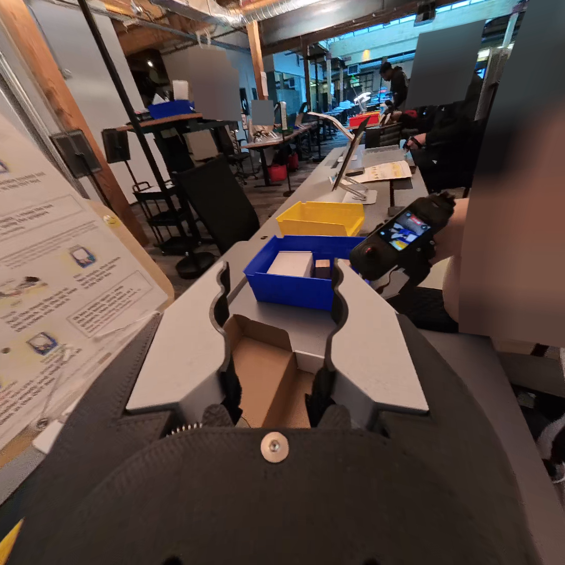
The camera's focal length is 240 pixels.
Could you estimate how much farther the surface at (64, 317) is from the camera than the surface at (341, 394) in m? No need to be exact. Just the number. 0.3
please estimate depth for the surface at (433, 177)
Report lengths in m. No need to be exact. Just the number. 1.9
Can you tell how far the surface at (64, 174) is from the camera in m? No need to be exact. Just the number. 3.6
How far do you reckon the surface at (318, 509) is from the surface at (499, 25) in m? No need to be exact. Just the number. 7.9
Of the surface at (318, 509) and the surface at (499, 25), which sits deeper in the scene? surface at (499, 25)
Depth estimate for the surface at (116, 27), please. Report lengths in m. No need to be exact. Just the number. 4.8
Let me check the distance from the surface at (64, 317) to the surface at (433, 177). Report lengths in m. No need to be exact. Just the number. 2.3
